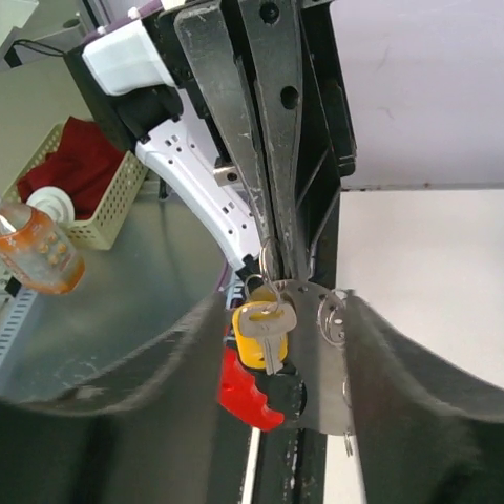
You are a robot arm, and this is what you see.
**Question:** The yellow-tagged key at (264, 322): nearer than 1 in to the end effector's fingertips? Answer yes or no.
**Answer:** No

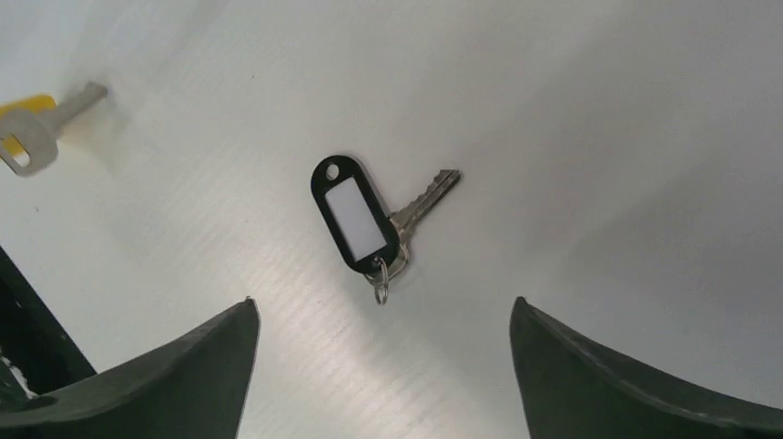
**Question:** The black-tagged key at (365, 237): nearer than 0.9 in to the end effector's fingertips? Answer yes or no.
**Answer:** No

